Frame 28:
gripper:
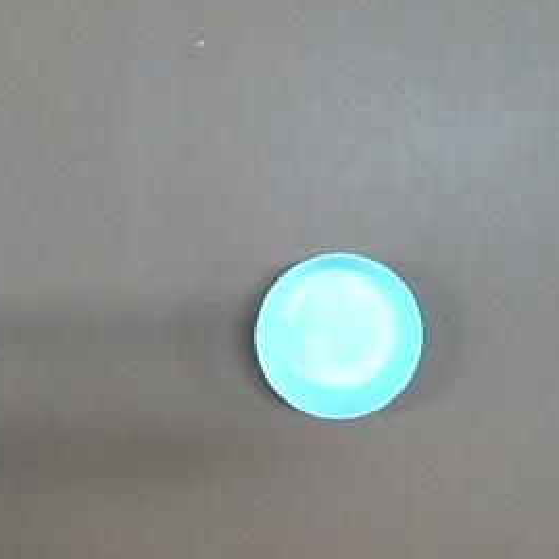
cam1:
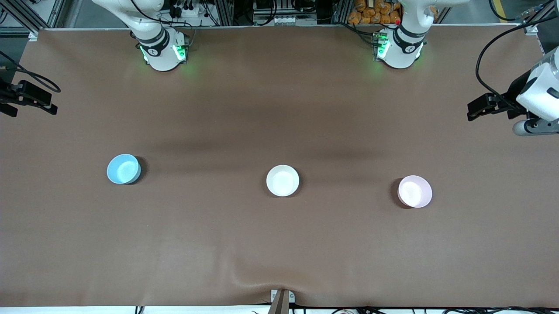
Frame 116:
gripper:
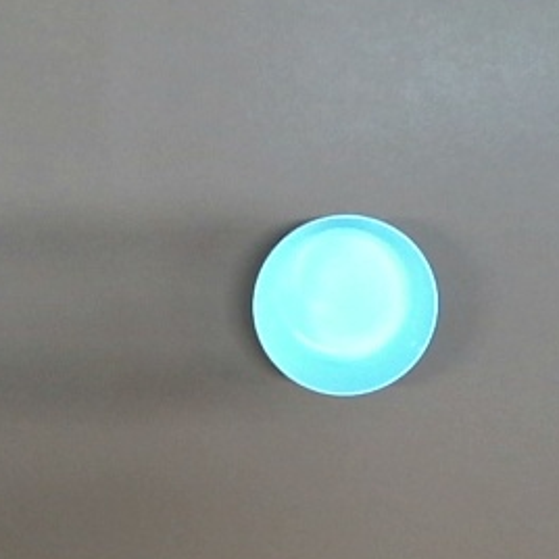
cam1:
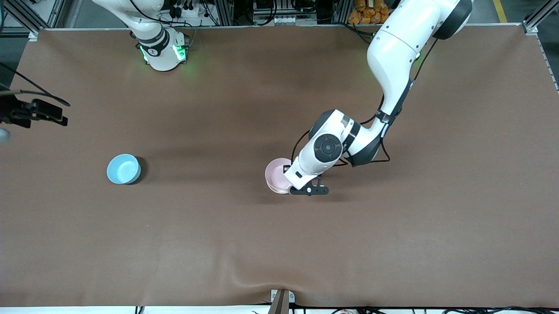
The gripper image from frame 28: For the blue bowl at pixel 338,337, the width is 0.126 m.
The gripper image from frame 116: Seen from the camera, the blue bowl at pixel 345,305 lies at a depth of 0.566 m.
